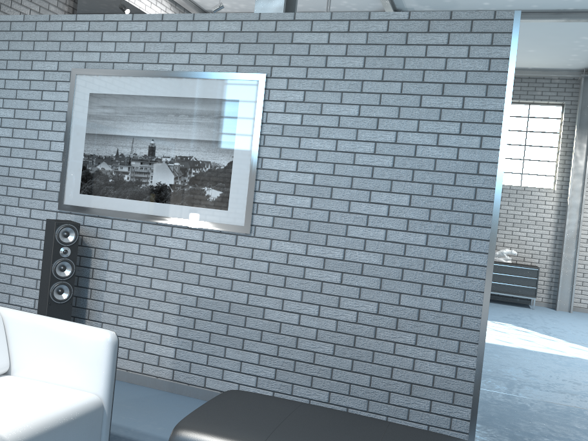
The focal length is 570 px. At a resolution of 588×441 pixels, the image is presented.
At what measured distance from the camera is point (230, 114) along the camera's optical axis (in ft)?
12.0

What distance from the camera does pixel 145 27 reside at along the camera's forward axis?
12.7 feet

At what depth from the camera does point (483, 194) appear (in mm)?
3175

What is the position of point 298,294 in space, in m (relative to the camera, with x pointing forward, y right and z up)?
(3.52, 0.03, -0.45)

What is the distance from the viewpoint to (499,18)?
3.15 metres

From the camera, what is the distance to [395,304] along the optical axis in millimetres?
3328

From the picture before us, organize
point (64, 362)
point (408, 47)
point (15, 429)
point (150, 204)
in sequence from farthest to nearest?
1. point (150, 204)
2. point (408, 47)
3. point (64, 362)
4. point (15, 429)

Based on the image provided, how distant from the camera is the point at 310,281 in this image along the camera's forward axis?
3493mm

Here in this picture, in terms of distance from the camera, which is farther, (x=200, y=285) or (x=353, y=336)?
(x=200, y=285)

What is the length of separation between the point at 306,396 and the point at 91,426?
54.7 inches

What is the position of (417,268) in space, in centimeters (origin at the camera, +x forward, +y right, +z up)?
(329, 71, -27)

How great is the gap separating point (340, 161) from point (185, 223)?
1.10 metres

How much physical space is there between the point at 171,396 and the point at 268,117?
1.90m

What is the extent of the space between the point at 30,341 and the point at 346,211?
1826 mm

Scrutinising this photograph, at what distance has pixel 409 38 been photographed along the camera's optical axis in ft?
10.8

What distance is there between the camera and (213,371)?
3.70m

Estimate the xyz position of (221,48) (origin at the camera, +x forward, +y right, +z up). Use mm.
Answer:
(3691, -473, 1117)

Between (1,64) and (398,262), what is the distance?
3271 millimetres

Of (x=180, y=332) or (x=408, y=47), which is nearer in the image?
(x=408, y=47)

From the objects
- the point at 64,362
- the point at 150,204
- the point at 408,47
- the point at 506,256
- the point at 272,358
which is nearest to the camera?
the point at 64,362

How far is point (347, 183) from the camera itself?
11.2 ft

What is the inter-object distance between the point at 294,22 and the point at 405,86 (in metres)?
0.81
